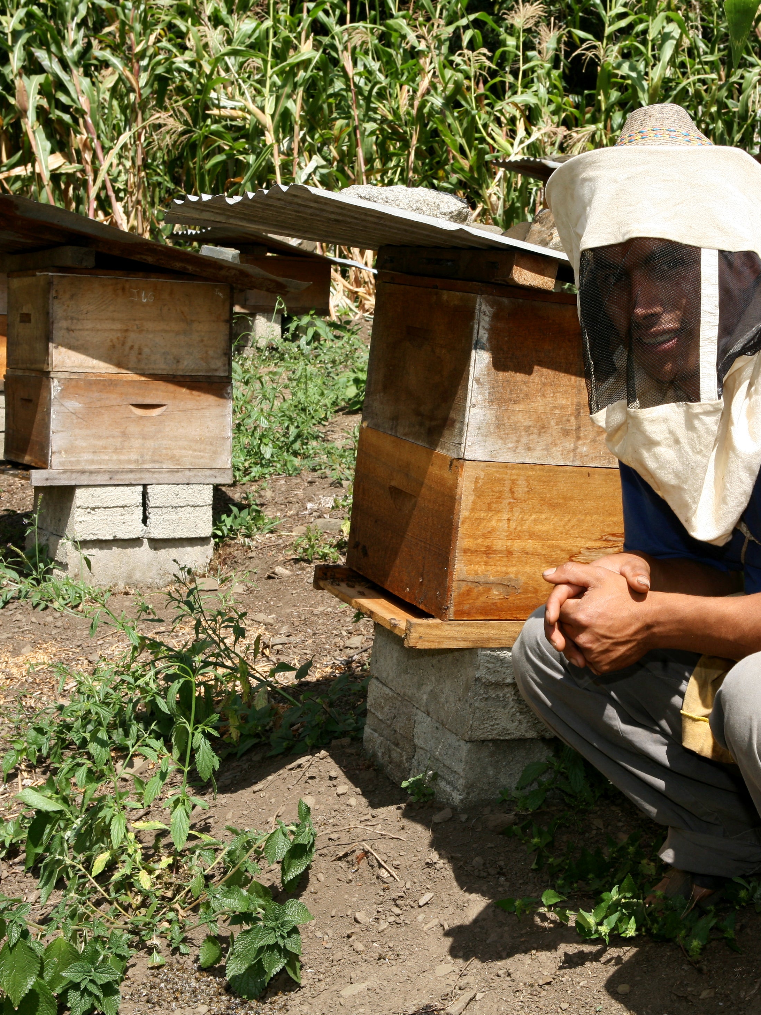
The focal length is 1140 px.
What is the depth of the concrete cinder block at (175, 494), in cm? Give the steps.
Edge pixels: (145, 496), (213, 496)
Actual size ≈ 28.5 cm
Apparent size = 213 - 145 = 68 px
Distance = focal length * actual size / apparent size = 1140 * 28.5 / 68 = 477.8 cm
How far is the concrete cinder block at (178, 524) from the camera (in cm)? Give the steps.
Edge pixels: (144, 523), (212, 521)
Actual size ≈ 28.6 cm
Apparent size = sqrt((212 - 144)^2 + (523 - 521)^2) = 68 px
Distance = focal length * actual size / apparent size = 1140 * 28.6 / 68 = 479.5 cm
